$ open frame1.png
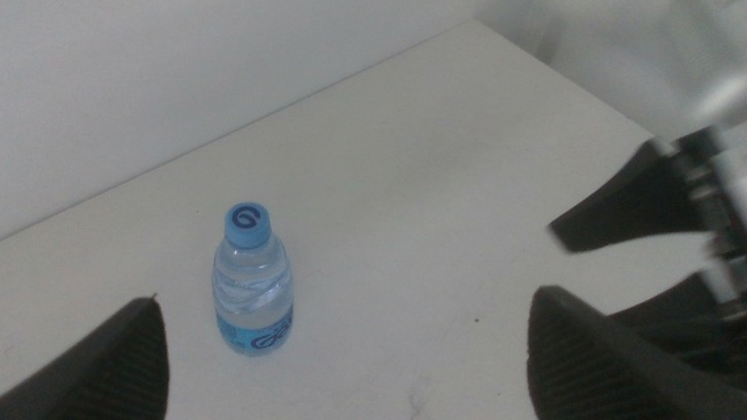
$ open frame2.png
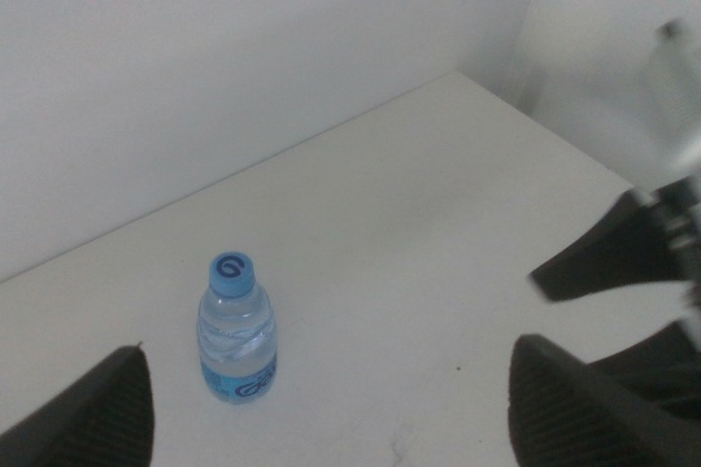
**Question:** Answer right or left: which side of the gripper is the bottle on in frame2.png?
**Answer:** left

